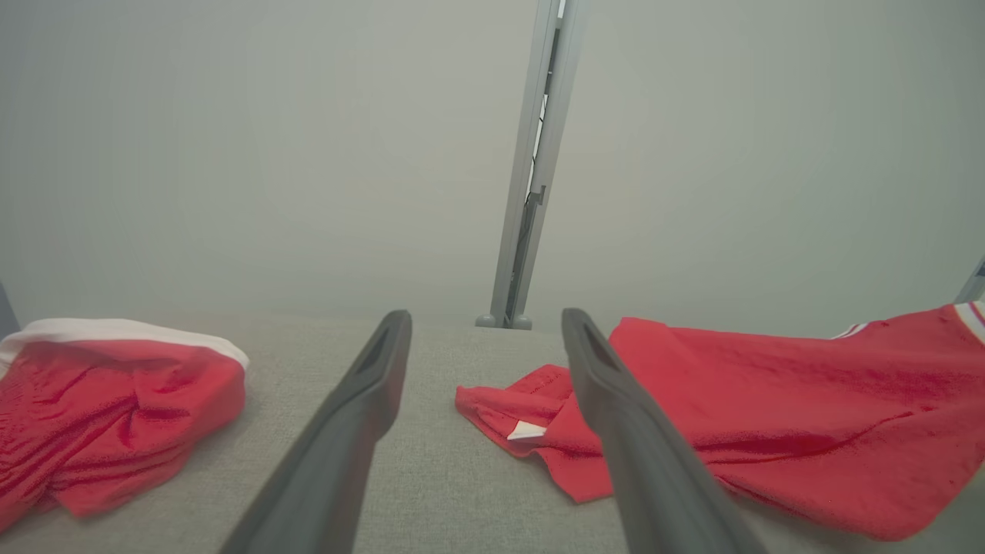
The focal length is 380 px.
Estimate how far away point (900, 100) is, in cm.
61.6
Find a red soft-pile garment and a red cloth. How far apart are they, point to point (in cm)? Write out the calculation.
Red soft-pile garment: at (121, 387), depth ≈ 20.5 cm
Red cloth: at (833, 428), depth ≈ 24.8 cm
Offset in the image plane ≈ 44.6 cm
Depth offset = 24.8 − 20.5 = 4.3 cm
Straight-line distance = √(offset in the image plane² + depth offset²) = √(44.6² + 4.3²) = 44.8 cm
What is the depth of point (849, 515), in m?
0.21
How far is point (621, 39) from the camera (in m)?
0.56
